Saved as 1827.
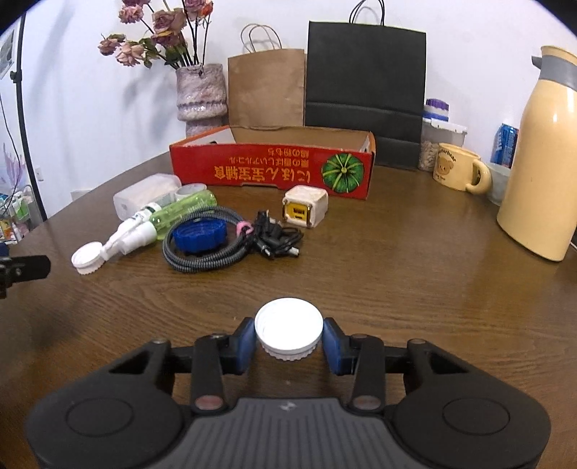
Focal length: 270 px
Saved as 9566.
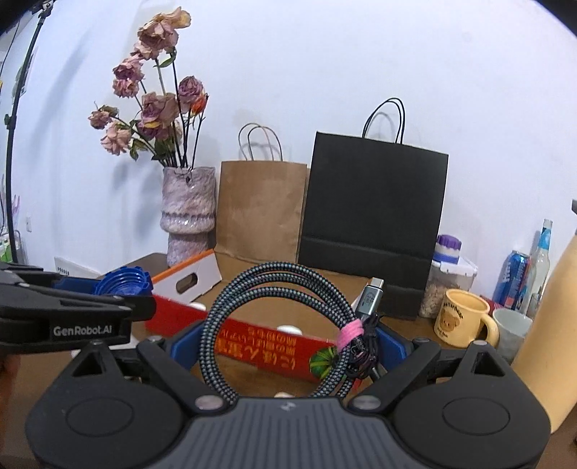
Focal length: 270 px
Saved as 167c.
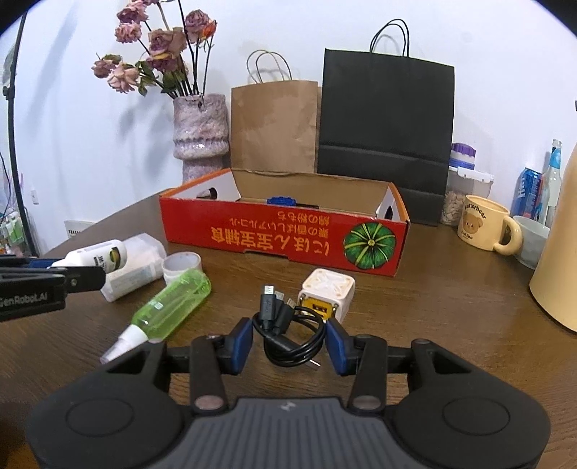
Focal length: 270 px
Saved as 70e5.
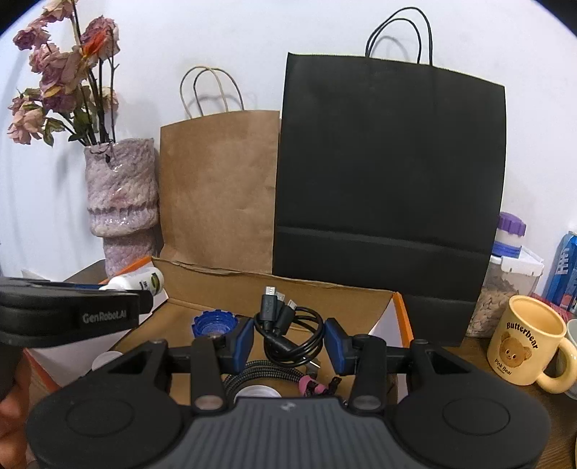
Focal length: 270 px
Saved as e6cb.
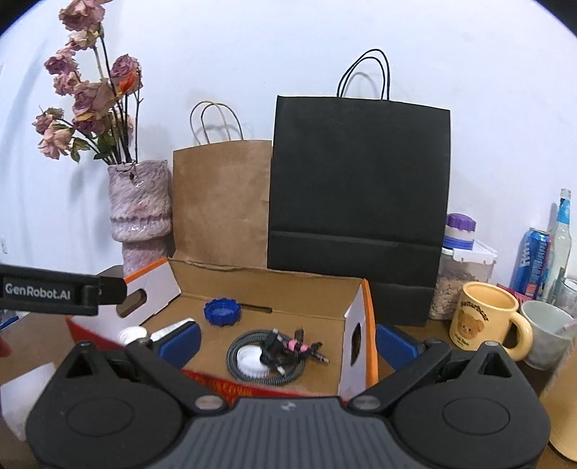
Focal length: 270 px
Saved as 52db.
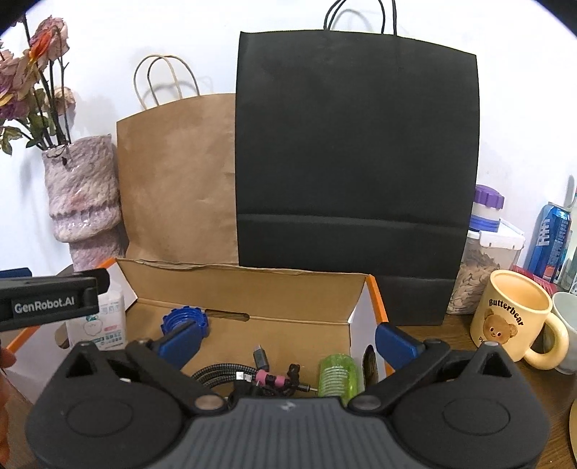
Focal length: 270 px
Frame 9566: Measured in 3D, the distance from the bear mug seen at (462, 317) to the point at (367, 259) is 20.7 cm.
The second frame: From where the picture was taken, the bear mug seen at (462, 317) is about 38.5 cm away.
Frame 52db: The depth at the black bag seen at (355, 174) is 24.4 cm.
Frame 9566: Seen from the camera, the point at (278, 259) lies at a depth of 56.4 cm.
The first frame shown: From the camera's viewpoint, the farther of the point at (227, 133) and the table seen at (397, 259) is the point at (227, 133).
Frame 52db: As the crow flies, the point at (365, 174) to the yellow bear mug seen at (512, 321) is 22.5 cm.
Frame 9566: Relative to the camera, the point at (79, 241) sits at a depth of 84.5 cm.
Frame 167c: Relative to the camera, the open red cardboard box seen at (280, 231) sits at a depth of 31.4 cm.
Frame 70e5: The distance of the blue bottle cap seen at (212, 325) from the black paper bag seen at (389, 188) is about 24.4 cm.
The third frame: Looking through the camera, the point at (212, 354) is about 8.1 cm away.
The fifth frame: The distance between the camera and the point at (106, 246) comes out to 61.3 cm.
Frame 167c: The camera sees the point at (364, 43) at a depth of 43.2 cm.
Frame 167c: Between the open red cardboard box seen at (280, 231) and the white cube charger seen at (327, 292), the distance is 11.7 cm.
